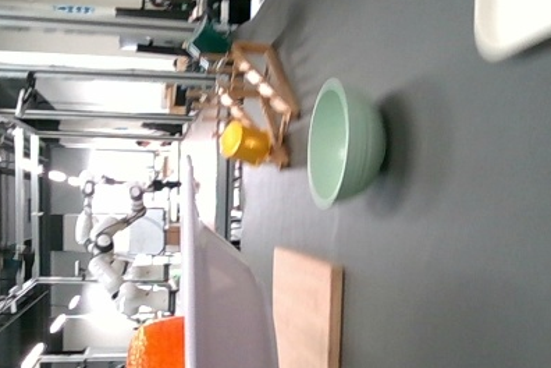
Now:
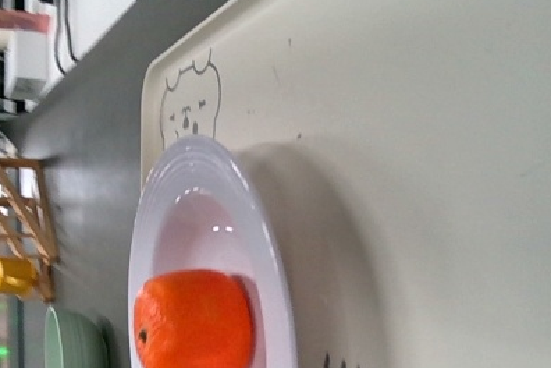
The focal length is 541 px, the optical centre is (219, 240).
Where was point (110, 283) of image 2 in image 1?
[394, 45]
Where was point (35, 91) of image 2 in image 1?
out of view
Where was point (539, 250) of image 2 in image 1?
out of view
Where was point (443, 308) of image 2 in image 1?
out of view
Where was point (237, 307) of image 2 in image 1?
out of view
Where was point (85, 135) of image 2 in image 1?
out of view
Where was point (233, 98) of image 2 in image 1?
out of view
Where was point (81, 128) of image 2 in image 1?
out of view
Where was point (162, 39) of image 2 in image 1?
out of view
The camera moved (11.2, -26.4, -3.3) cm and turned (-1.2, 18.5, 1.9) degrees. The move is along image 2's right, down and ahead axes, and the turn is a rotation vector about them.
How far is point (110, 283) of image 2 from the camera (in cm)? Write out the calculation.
Same point in image 1: (394, 45)
Lens distortion: small
Without the rotation = (394, 45) rotated by (1.2, -18.5, -1.9) degrees = (208, 39)
Shift in y = 39 − 283 = -244 px
Pixels from centre = 39 − 240 = -201 px
Depth = (focal length × move down − pixels from centre × move ahead) / shift = (541 × (-26.4) − (-201) × (-3.3)) / (-244) = (-14282.4 − 663.3) / (-244) = -14945.7 / (-244) = 61.3 cm
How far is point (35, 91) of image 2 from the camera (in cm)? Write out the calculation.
Same point in image 1: out of view, so can't triangulate
Depth ≈ 112.5 cm
